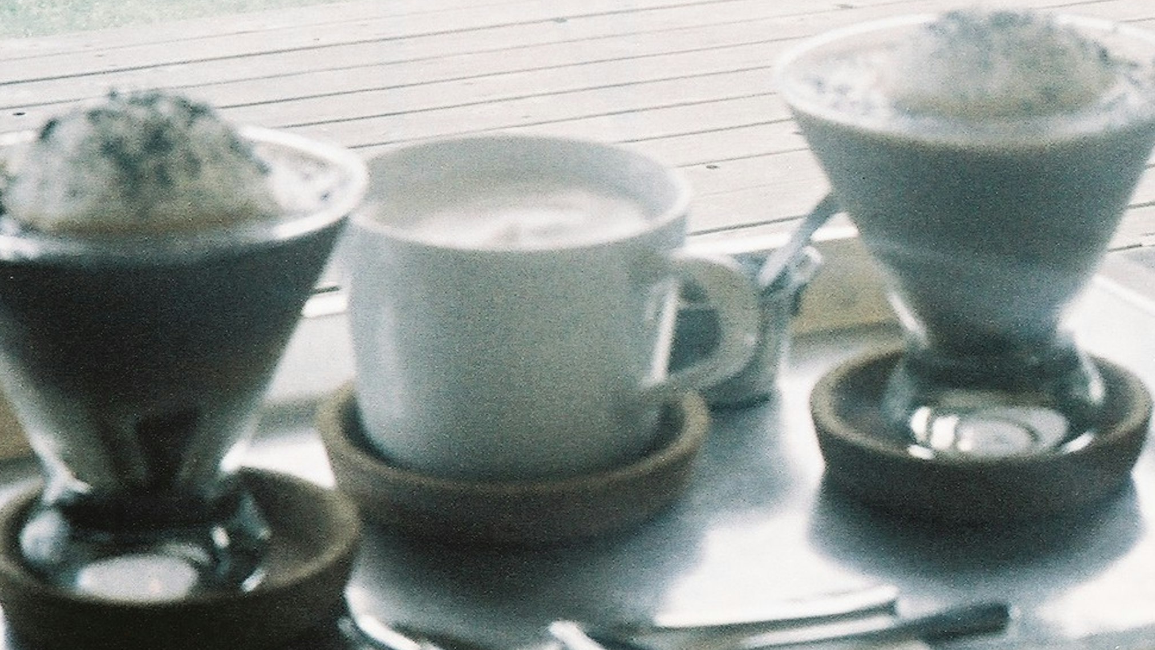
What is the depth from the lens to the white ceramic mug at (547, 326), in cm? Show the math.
Edges: (347, 305), (757, 307)
True span parallel to the image plane ≈ 10.4 cm
Span in the image = √((757 - 347)² + (307 - 305)²) = 410 px
Focal length ≈ 2090 px
Distance = focal length × true span / span in the image = 2090 × 10.4 / 410 = 53.0 cm
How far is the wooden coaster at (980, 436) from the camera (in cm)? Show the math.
Edges: (813, 421), (1148, 430)
True span parallel to the image plane ≈ 8.9 cm
Span in the image = √((1148 - 813)² + (430 - 421)²) = 335 px
Distance = focal length × true span / span in the image = 2090 × 8.9 / 335 = 55.5 cm
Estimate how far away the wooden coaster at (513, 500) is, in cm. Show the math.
Edges: (316, 426), (705, 439)
True span parallel to the image plane ≈ 10.0 cm
Span in the image = √((705 - 316)² + (439 - 426)²) = 389 px
Distance = focal length × true span / span in the image = 2090 × 10.0 / 389 = 53.7 cm
